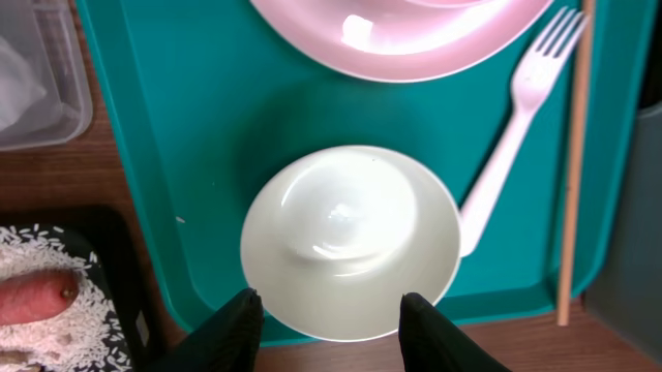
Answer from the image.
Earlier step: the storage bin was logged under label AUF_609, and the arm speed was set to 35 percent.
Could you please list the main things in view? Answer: Teal tray, white bowl, pink dish, pale fork, wooden stick, clear container, black container with white grains, gripper fingers.
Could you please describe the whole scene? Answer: A teal tray sits on a brown wooden surface, holding a white bowl, a pink dish, a pale fork and a thin wooden stick. To the left are a clear plastic container and a black container with white grains and a reddish, rounded item. Two black gripper fingers reach in from the bottom edge.
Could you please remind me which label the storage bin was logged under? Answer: The storage bin was logged under label AUF_609.
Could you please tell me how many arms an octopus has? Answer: An octopus has eight arms.
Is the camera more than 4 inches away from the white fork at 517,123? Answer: yes
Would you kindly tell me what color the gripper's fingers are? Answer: Black.
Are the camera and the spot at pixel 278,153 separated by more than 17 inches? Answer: no
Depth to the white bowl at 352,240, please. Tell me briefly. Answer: Close to 8.6 inches.
